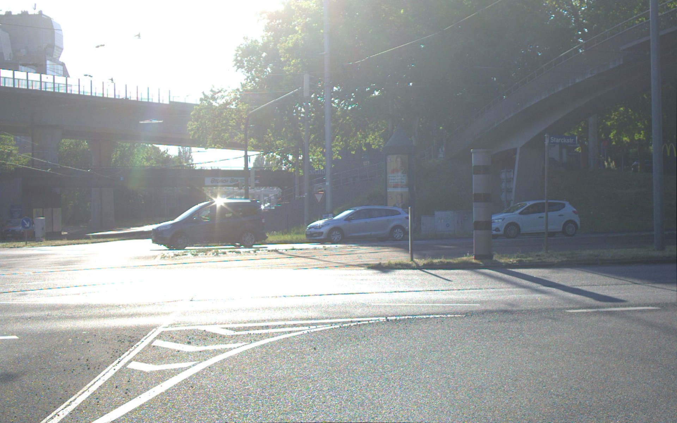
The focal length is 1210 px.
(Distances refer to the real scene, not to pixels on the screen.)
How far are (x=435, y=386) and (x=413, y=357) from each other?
6.34ft

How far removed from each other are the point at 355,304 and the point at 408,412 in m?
8.79

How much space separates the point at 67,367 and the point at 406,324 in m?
4.94

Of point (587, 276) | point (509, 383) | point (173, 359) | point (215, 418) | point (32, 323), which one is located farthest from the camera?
point (587, 276)

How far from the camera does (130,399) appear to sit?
9.41 metres

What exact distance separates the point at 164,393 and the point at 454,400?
2284mm

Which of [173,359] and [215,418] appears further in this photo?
[173,359]

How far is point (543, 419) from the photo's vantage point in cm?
861

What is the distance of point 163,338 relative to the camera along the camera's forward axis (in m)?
13.4

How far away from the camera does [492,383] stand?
10.2 m

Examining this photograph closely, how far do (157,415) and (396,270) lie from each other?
55.3 ft

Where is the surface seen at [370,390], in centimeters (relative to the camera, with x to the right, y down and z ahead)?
(28, 148, 983)

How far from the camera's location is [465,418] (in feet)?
28.0

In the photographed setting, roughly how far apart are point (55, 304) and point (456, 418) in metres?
10.5

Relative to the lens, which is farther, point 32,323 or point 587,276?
point 587,276

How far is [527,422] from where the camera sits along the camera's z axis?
334 inches

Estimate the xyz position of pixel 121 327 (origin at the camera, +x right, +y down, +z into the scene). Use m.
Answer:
(-2.62, 1.45, 14.74)

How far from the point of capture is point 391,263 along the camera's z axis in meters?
27.8

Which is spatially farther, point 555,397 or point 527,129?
point 527,129

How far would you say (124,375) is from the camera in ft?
34.7

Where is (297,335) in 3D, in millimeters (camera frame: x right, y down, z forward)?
(-447, 1455, 13860)

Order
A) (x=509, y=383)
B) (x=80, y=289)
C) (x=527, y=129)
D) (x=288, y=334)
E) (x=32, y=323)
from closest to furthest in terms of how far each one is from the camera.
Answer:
(x=509, y=383) < (x=288, y=334) < (x=32, y=323) < (x=80, y=289) < (x=527, y=129)

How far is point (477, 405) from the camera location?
9113 mm
